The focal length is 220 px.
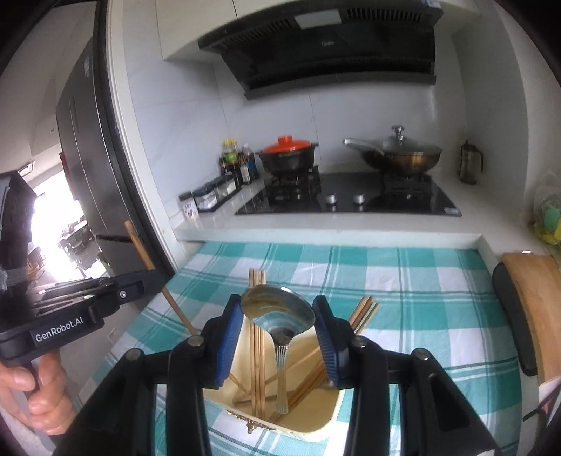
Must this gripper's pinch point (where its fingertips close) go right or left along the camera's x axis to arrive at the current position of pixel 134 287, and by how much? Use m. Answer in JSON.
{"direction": "left", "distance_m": 0.103}

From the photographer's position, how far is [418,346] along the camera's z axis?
0.918 ft

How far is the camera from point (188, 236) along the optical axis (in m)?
0.778

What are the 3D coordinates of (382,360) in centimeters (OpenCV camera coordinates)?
(4.0, 4.5, 6.6)

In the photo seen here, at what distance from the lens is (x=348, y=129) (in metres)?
0.878

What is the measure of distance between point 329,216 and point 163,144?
68.0cm

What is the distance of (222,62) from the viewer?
0.844m

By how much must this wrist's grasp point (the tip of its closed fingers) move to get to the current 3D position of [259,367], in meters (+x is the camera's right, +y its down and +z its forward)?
(-0.025, 0.129, 0.123)

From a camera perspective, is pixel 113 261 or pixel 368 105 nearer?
pixel 368 105

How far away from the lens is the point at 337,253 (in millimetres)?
540

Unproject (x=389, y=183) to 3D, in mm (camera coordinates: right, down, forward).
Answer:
(381, -199, 642)

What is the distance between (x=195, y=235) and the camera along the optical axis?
2.495 feet

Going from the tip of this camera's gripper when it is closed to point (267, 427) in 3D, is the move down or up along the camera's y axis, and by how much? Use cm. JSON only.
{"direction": "down", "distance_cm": 15.2}

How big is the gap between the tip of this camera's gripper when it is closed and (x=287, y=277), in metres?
0.390

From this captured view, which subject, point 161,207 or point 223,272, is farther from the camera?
point 161,207

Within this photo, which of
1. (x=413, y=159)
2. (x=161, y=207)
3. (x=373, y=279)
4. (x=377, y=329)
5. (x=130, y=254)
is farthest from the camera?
(x=130, y=254)

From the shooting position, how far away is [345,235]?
1.767 feet

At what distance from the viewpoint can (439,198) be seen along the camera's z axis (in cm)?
56.4

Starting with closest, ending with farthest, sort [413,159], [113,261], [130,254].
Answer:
[413,159]
[130,254]
[113,261]

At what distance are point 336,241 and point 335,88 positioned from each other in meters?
0.754

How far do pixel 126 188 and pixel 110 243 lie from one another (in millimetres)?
642

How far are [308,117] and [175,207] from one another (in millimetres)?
740

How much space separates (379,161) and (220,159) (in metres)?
0.784

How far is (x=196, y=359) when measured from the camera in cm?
7.0

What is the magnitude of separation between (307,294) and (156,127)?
0.793 metres

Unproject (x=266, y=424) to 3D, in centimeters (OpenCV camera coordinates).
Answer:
(-1.0, 17.6, 15.3)

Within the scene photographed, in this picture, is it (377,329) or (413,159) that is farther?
(413,159)
